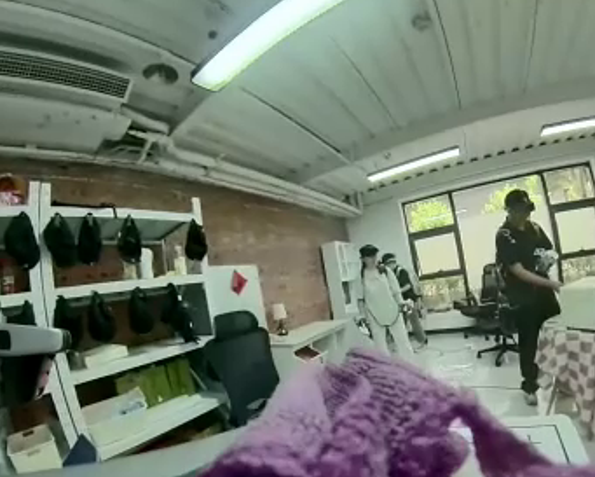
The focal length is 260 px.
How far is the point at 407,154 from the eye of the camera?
12.971 feet

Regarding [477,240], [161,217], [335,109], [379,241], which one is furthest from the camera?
[379,241]

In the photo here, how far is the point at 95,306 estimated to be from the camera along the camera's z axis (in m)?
1.211

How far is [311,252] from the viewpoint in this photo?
4.463m

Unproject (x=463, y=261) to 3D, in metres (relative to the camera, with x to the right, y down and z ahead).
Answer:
(3.242, 0.345, 4.649)

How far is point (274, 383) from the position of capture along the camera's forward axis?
72.33 inches

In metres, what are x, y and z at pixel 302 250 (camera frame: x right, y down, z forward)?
(0.084, 0.193, 4.264)

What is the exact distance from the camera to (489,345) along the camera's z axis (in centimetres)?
312.0

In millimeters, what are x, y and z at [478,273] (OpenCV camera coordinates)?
(3489, 555, 4435)

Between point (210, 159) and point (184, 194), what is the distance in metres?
0.501

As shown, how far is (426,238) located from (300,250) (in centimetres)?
274.3

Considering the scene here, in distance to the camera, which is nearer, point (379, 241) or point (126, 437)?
point (126, 437)

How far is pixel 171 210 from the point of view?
102.57 inches

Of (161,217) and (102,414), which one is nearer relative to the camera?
(102,414)

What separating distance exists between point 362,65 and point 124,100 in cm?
187.5

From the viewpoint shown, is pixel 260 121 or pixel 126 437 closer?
pixel 126 437

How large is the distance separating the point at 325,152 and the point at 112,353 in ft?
11.035

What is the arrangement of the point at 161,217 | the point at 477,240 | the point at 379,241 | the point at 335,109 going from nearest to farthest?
1. the point at 161,217
2. the point at 335,109
3. the point at 477,240
4. the point at 379,241

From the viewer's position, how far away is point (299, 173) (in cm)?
408.0

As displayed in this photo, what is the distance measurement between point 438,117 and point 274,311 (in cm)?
313.2

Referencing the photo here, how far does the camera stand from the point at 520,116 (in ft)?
8.187

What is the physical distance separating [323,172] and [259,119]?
136.0 centimetres

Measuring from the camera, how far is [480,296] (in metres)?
4.139
